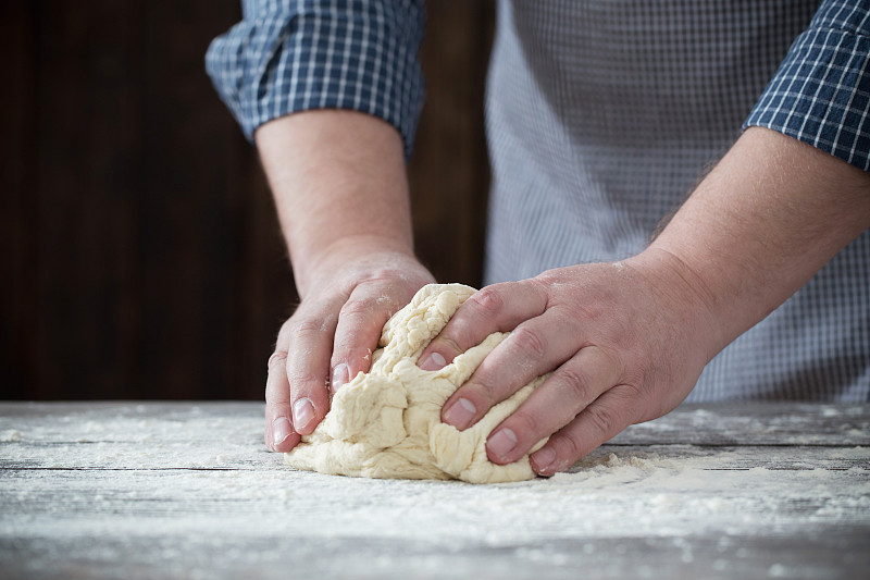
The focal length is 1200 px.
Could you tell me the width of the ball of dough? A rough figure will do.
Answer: 15cm.
